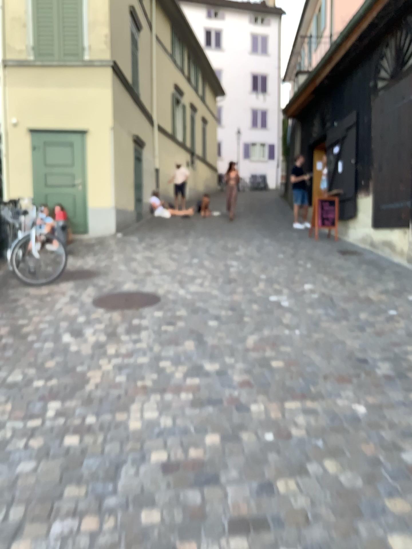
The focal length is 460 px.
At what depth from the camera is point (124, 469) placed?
7.08ft

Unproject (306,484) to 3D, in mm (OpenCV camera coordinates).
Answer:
(451, 960, 2061)

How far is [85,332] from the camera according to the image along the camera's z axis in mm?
4102

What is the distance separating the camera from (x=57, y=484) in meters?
2.06

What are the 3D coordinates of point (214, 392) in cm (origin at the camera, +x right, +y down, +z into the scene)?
(6, 79, 294)

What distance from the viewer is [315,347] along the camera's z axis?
12.4 ft

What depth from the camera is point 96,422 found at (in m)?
2.58

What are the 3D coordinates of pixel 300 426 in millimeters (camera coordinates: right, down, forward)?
(521, 866, 2539)

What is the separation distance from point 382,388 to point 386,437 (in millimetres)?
627

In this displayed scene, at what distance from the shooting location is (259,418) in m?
2.62

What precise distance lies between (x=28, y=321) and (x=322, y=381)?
9.06ft

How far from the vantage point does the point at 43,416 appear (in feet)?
8.73

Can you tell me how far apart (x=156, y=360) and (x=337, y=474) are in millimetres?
1676

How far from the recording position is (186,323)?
4379 millimetres

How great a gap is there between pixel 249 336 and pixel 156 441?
5.85 ft

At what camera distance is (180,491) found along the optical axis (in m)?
2.01

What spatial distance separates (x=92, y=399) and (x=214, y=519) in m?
1.26
